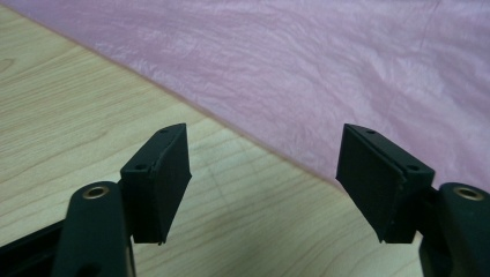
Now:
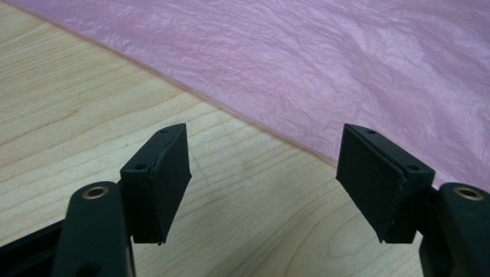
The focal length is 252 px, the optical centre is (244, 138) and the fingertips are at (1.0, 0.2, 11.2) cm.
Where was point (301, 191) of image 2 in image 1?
[320, 221]
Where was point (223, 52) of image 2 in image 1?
[246, 79]
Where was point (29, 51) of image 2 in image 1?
[62, 73]
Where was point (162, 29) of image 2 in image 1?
[187, 54]
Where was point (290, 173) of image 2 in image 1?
[310, 203]
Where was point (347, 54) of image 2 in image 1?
[367, 84]
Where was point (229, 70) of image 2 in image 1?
[251, 98]
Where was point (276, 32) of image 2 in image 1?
[297, 60]
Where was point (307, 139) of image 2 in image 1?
[328, 169]
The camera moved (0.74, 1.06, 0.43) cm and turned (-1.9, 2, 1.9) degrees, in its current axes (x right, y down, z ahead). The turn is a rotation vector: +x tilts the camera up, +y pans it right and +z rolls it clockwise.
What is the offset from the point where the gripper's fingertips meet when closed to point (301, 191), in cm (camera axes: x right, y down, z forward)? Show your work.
Same point in image 1: (320, 221)
Lens distortion: small
Without the rotation = (320, 221) rotated by (1.9, -2, -1.9) degrees = (312, 209)
Parallax in y = 209 - 191 = 18 px
Pixels from centre = 209 - 138 = 71 px
Depth = (focal length * move down - pixels from centre * move ahead) / parallax = (252 * 1.06 - 71 * 0.43) / 18 = (267.12 - 30.53) / 18 = 236.59 / 18 = 13.1 cm
Right of the camera = (x - centre x) * depth / focal length = (301 - 244) * 13.1 / 252 = 3.0 cm
Down from the camera = (y - centre y) * depth / focal length = (191 - 138) * 13.1 / 252 = 2.8 cm
From the fingertips = (right, down, depth) - fingertips = (3.0, 2.8, 13.1) - (1.0, 0.2, 11.2) = (2.0, 2.6, 1.9) cm
Would closing now pinch that exact spot? no
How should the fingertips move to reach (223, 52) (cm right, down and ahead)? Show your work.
Same point in image 1: (246, 79)
Lens distortion: small
Without the rotation = (246, 79) rotated by (1.9, -2, -1.9) degrees = (235, 70)
Parallax in y = 70 - 52 = 18 px
Pixels from centre = 70 - 138 = -68 px
Depth = (focal length * move down - pixels from centre * move ahead) / parallax = (252 * 1.06 - (-68) * 0.43) / 18 = (267.12 - (-29.24)) / 18 = 296.36 / 18 = 16.5 cm
Right of the camera = (x - centre x) * depth / focal length = (223 - 244) * 16.5 / 252 = -1.4 cm
Down from the camera = (y - centre y) * depth / focal length = (52 - 138) * 16.5 / 252 = -5.6 cm
From the fingertips = (right, down, depth) - fingertips = (-1.4, -5.6, 16.5) - (1.0, 0.2, 11.2) = (-2.4, -5.8, 5.3) cm
Would closing now pinch that exact spot? no
